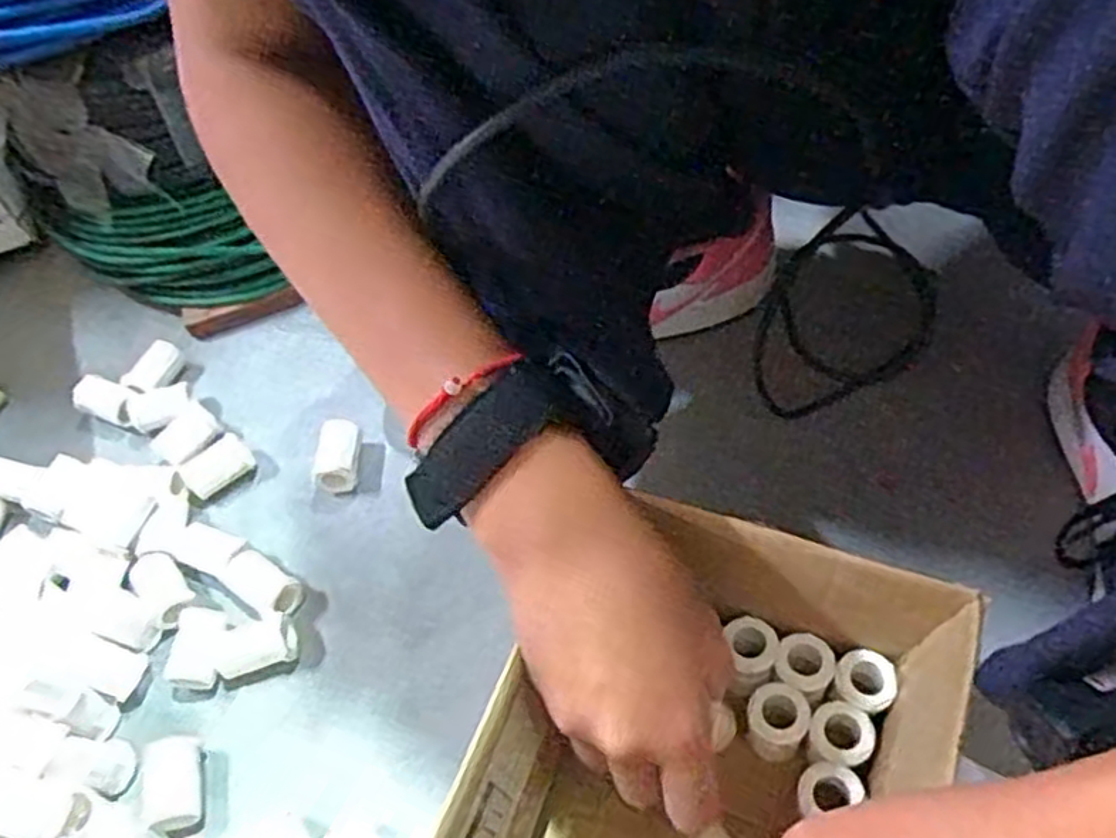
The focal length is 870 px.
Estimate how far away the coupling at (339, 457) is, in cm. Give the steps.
Edges: (339, 418), (333, 495)
Physical span ≈ 4.6 cm
Span in the image = sqrt((339 - 333)^2 + (495 - 418)^2) = 77 px
Distance from the camera = focal length * physical span / span in the image = 870 * 4.6 / 77 = 52.0 cm
